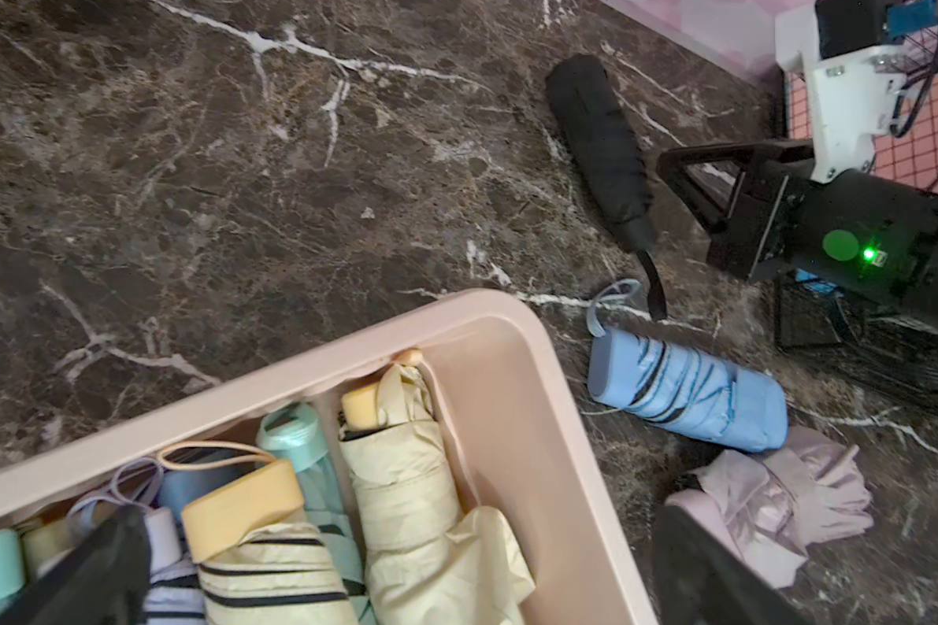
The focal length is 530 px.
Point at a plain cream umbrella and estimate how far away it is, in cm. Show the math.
Position in the image: (444, 571)
Opposite edges: (366, 557), (507, 521)
Span in the image = sqrt((507 - 366)^2 + (557 - 521)^2) = 146 px
True span ≈ 7.9 cm
Depth = focal length * true span / span in the image = 530 * 7.9 / 146 = 28.7 cm
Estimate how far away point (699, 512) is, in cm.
36.2
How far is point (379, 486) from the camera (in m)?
0.289
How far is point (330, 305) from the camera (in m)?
0.356
